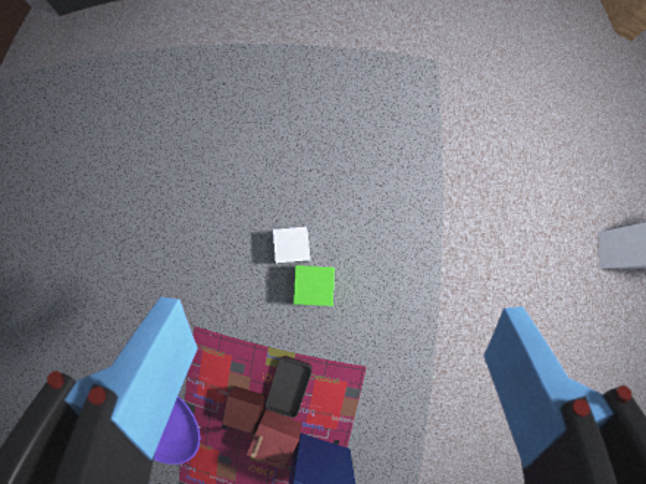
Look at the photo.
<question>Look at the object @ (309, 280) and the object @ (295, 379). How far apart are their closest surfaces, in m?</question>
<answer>0.087</answer>
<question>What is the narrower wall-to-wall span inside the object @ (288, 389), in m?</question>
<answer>0.047</answer>
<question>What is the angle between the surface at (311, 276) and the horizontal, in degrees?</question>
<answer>0</answer>
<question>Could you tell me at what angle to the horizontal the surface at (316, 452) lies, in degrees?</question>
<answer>90</answer>
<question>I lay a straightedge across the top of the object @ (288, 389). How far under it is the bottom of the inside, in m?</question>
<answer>0.015</answer>
